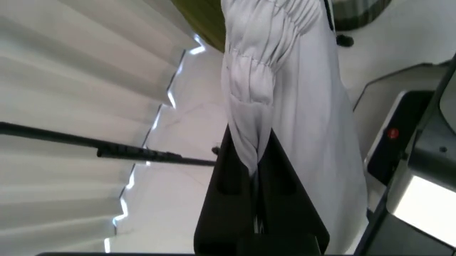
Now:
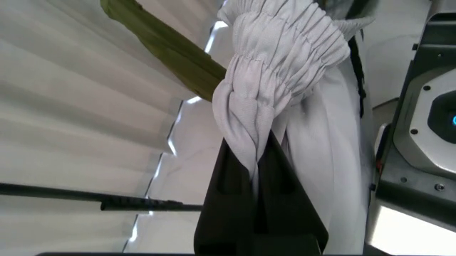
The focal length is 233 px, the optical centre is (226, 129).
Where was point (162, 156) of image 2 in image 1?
[161, 107]
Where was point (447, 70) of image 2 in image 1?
out of view
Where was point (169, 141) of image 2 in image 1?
[169, 92]
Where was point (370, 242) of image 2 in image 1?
[393, 212]
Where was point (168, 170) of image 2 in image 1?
[167, 122]
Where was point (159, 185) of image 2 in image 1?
[158, 136]
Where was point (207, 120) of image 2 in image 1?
[210, 74]
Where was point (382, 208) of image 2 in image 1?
[413, 177]
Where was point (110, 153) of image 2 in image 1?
[107, 101]
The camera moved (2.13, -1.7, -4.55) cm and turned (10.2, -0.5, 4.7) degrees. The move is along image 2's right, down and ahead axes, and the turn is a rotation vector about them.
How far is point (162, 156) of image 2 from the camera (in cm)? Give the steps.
Match in image 1: (161, 107)
Lens distortion: small
With the camera's turn undone = (161, 107) rotated by (-10.2, 0.5, -4.7) degrees = (163, 154)
Shift in y = 154 - 156 = -2 px, too small to triangulate
Depth ~ 161.5 cm
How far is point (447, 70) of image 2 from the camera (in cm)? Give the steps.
Match in image 1: out of view, so can't triangulate
Depth ~ 29.7 cm
